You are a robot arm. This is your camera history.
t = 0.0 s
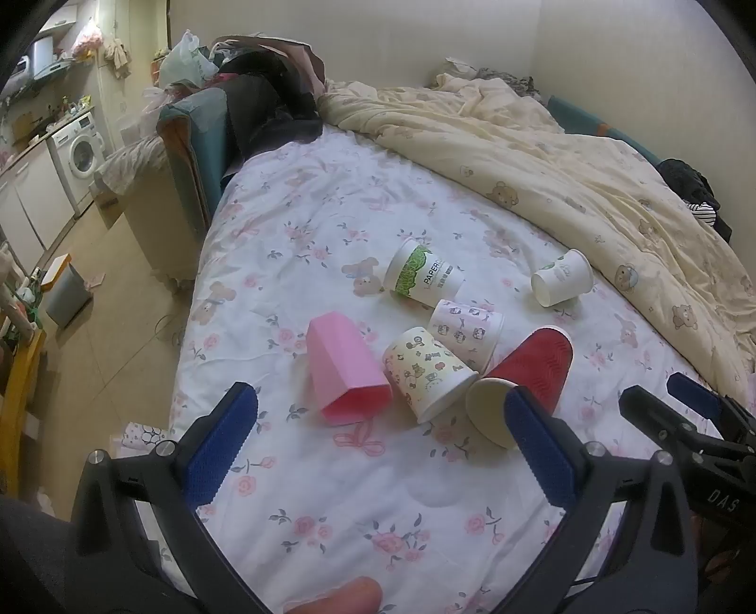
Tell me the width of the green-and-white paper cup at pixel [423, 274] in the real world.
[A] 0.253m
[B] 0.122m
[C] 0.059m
C
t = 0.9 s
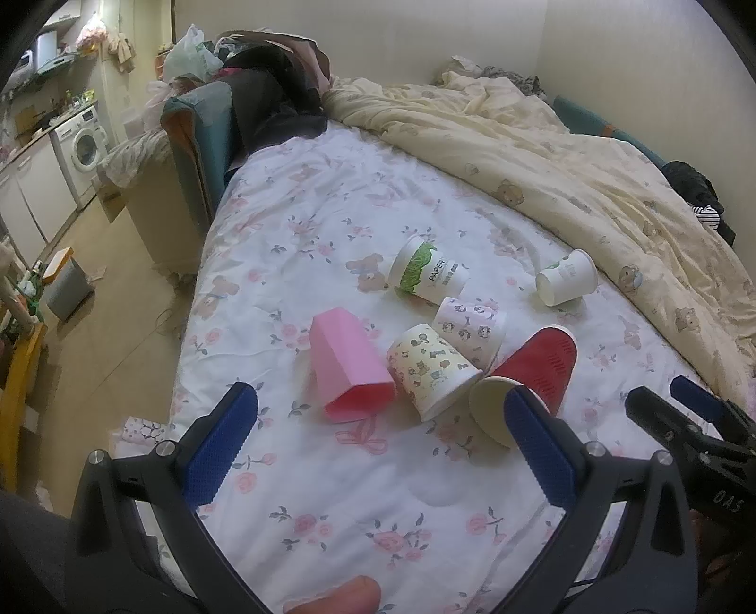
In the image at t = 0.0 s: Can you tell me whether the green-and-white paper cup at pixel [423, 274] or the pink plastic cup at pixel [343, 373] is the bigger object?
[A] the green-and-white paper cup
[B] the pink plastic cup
B
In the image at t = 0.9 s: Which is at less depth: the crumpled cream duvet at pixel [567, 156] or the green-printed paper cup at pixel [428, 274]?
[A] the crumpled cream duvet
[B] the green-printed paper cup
B
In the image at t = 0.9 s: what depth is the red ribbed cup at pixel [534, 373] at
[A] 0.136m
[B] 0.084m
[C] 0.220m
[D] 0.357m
C
